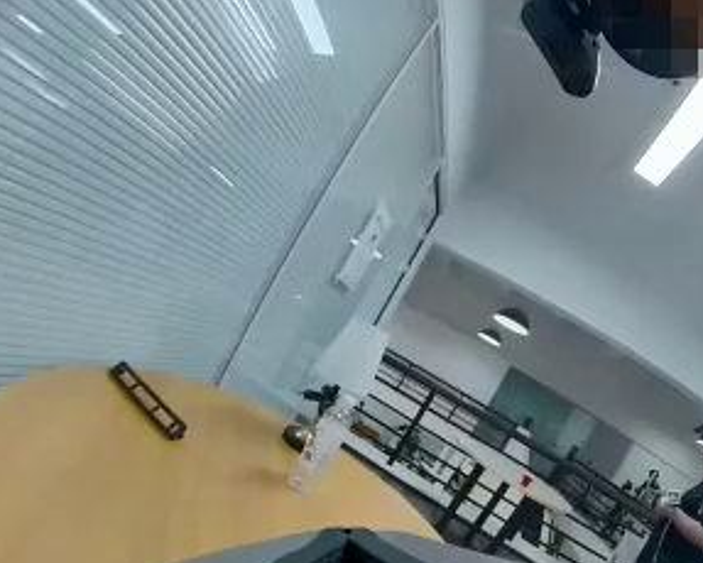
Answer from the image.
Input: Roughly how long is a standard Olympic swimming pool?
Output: An Olympic swimming pool is 50 metres long.
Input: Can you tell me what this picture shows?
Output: It's a tilted view of an office-like space, with a light wooden table holding a dark slotted bar and a few other items, beside a glass partition with horizontal stripes and a black railing in the background.
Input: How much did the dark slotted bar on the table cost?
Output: I can't tell its price from a photo.
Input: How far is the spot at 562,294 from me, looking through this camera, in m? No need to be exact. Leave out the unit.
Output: 3.1
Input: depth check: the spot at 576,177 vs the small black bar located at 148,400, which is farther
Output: spot at 576,177
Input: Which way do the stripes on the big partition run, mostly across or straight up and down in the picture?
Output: Mostly across.
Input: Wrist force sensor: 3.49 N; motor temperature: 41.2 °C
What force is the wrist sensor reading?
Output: 3.49 N
